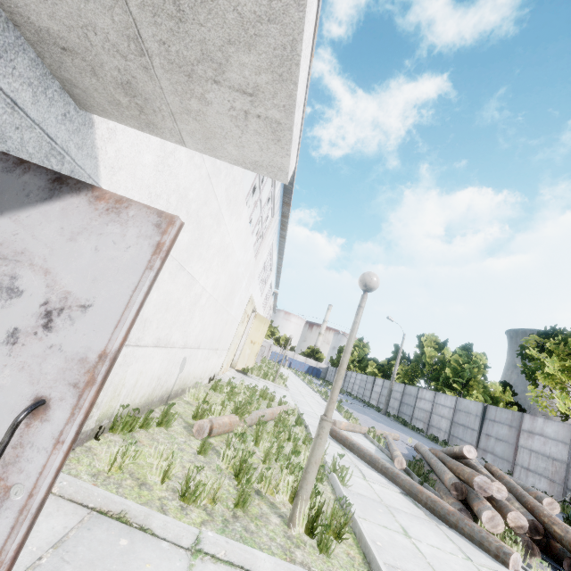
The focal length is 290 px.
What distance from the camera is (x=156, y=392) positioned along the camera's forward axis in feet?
18.1

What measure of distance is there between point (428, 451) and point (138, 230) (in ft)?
38.4

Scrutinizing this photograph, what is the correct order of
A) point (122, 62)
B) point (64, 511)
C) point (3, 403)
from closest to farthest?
1. point (3, 403)
2. point (122, 62)
3. point (64, 511)

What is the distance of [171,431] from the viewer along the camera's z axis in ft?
16.4

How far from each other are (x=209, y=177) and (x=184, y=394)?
5.95 meters

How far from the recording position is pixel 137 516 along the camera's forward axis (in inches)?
102

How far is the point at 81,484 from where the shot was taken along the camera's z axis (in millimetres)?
2629

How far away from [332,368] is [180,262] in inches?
2555

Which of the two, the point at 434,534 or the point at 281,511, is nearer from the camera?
the point at 281,511

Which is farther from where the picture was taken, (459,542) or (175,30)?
(459,542)

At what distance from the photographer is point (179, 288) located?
477 cm

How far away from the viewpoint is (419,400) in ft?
88.6

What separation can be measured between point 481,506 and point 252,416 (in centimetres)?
486

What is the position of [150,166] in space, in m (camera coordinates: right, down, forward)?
(-1.36, -1.20, 2.87)

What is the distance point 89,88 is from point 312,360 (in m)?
71.5

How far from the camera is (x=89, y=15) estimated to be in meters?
1.23

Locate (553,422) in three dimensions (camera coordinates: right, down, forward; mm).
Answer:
(13859, 7079, 14758)

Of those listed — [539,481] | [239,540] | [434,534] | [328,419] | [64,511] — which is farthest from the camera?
[539,481]

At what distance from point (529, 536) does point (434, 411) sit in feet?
66.7

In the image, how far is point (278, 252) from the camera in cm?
1861

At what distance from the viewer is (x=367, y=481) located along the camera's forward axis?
20.8 feet

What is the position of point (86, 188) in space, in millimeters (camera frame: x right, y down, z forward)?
(-908, -441, 1300)

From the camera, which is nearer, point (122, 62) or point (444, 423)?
point (122, 62)
